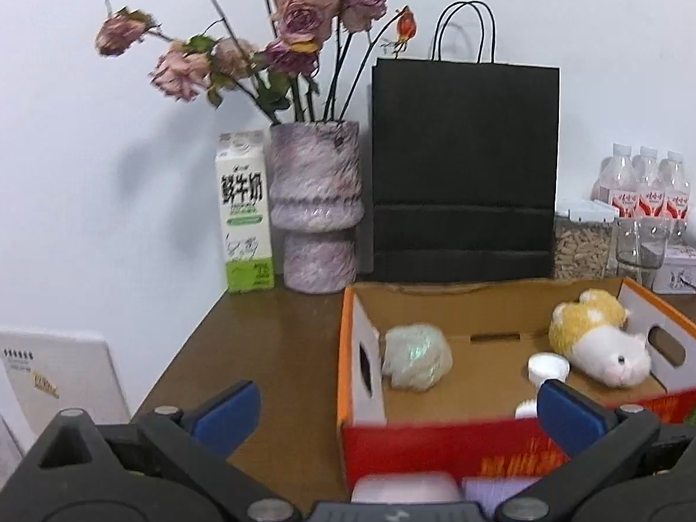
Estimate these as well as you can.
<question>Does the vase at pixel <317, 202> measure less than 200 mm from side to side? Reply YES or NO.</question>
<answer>YES</answer>
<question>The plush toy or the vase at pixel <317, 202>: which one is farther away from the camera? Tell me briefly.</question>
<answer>The vase lies farther out.</answer>
